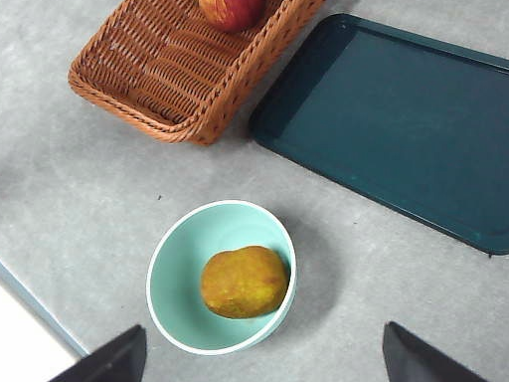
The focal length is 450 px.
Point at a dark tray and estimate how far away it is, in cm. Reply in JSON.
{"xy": [416, 123], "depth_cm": 39.1}
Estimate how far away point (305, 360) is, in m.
0.347
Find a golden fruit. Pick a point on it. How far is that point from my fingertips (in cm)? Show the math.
Where the fingertips would meet: at (267, 338), depth ≈ 12.3 cm
Golden fruit: at (244, 282), depth ≈ 33.6 cm
Ahead = object depth - fingertip depth = 33.6 - 12.3 = 21.3 cm
Right of the fingertips ≈ -1.6 cm
Down from the fingertips ≈ 0.9 cm
Total distance = sqrt(ahead^2 + right^2 + down^2) = sqrt(21.3^2 + (-1.6)^2 + 0.9^2) = 21.4 cm
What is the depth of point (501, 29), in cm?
40.4
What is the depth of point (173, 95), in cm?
48.5
